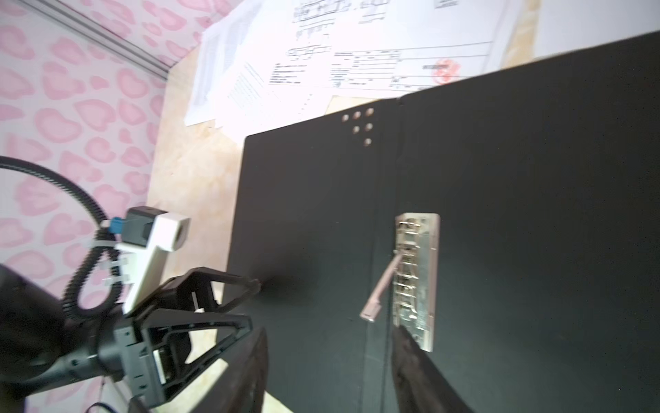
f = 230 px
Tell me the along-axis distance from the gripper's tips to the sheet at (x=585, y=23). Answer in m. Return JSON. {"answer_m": 0.125}
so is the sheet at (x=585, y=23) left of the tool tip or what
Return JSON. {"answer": false}
